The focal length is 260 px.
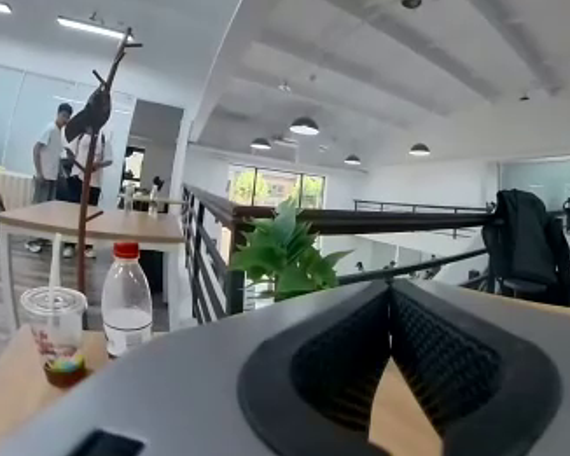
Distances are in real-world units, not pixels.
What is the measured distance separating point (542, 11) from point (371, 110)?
4.244m

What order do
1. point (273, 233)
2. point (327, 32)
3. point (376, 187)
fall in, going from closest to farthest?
point (273, 233) → point (327, 32) → point (376, 187)

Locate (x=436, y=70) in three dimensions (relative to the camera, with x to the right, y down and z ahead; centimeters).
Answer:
(248.2, -270.2, 348.1)

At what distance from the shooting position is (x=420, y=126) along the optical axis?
18.569 feet

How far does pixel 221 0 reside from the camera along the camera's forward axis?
2892 millimetres

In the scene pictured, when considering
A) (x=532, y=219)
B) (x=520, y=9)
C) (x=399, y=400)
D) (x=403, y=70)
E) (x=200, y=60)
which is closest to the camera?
(x=399, y=400)

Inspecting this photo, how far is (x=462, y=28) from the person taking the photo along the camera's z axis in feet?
7.518

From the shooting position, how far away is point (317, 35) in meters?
3.348

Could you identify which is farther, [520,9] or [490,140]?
[490,140]

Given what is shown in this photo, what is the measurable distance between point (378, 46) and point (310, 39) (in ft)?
3.593

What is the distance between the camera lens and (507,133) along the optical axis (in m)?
3.841

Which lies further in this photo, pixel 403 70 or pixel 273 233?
pixel 403 70

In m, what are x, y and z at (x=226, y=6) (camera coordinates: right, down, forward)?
(-1.056, -2.887, 2.988)

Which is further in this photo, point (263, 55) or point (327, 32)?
point (263, 55)

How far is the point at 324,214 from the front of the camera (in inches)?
32.59

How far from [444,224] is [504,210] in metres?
0.486

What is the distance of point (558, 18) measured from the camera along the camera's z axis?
1.311m

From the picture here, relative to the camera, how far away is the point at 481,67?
118.02 inches

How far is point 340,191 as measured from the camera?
22.596ft

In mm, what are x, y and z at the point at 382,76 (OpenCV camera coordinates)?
(1672, -2836, 4163)

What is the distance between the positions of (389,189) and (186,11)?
581.6 centimetres

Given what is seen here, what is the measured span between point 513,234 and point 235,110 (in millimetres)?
6743

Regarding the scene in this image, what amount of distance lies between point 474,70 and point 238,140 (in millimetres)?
5702
